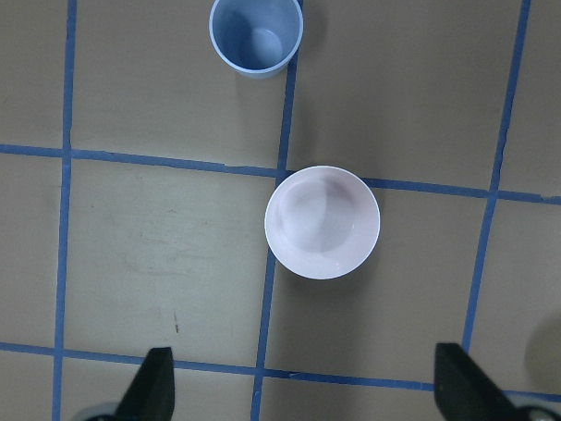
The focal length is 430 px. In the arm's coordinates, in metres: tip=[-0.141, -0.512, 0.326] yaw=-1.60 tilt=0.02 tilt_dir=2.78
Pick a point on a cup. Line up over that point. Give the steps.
Cup: pixel (256, 16)
Spot straight below the gripper: (280, 214)
Gap right in the picture ≈ -0.023 m
Gap up in the picture ≈ 0.210 m
Picture right, in the arm's axes = (cos(yaw), sin(yaw)) = (cos(-1.60), sin(-1.60)) = (-0.029, -1.000)
Picture up, in the arm's axes = (-sin(yaw), cos(yaw)) = (1.000, -0.029)
Move = gap right * picture right + gap up * picture up = -0.023 * (-0.029, -1.000) + 0.210 * (1.000, -0.029) = (0.211, 0.017) m
New position = tip + move = (-0.141, -0.512) + (0.211, 0.017) = (0.070, -0.495) m
Distance to move = sqrt(0.211^2 + 0.017^2) = 0.212 m
Lined up already (within 0.02 m)? 0.212 >= 0.02, so no
